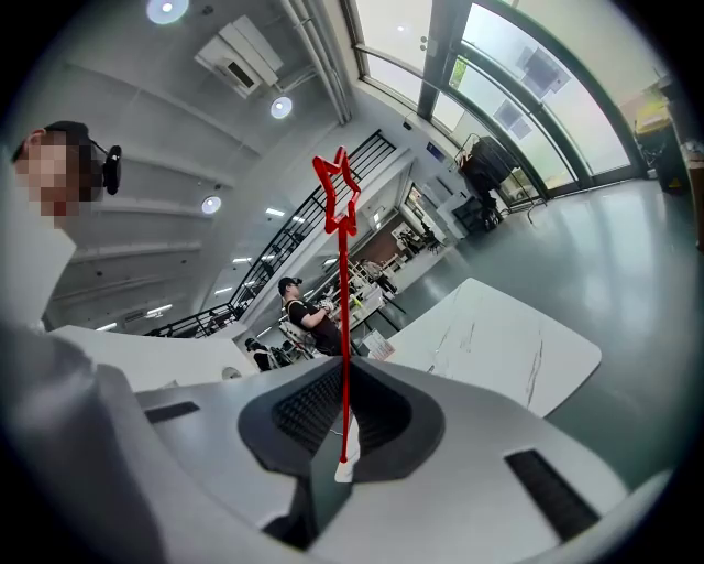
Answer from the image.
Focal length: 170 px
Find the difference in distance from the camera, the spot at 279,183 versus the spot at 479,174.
Approx. 2.64m.
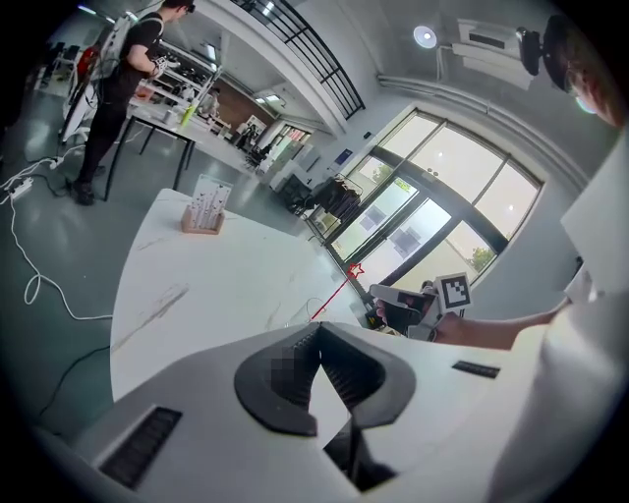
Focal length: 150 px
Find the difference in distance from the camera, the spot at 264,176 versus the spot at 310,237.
Approx. 1.21m.
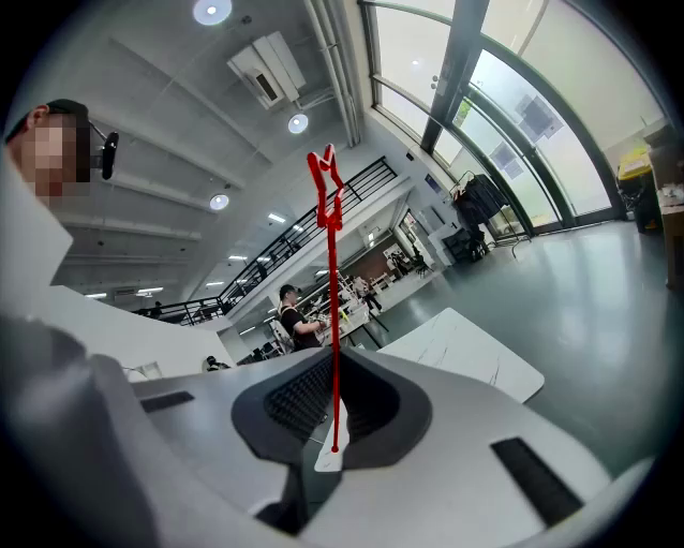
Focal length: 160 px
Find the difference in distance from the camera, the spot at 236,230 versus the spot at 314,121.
Approx. 1.48m.
